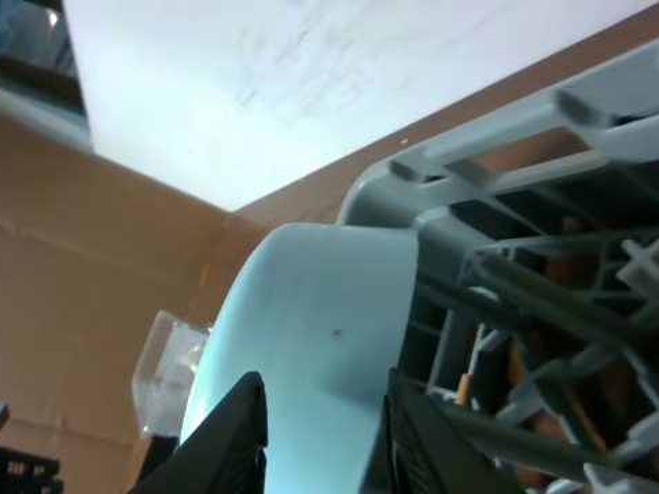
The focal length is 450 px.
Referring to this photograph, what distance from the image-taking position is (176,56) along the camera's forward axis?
0.47 meters

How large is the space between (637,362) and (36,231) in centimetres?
109.7

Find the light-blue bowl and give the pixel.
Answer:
[320,302]

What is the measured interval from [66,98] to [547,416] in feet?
3.26

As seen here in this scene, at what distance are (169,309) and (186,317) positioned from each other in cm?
4.5

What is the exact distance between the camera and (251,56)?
0.42 metres

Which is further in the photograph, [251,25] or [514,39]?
[251,25]

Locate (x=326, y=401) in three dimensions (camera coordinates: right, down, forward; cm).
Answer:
(-0.1, 3.7, 10.7)

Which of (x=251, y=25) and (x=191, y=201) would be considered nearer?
(x=251, y=25)

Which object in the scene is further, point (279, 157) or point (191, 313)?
point (191, 313)

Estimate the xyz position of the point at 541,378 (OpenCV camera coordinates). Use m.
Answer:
(0.094, 0.058, 0.200)

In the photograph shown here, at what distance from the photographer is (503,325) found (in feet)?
0.73

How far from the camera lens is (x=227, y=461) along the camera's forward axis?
6.2 centimetres

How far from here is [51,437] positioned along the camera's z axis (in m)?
0.95

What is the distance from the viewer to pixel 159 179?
41.29 inches

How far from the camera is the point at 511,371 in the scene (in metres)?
0.23

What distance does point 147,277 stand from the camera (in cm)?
105.7

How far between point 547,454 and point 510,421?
0.06 metres
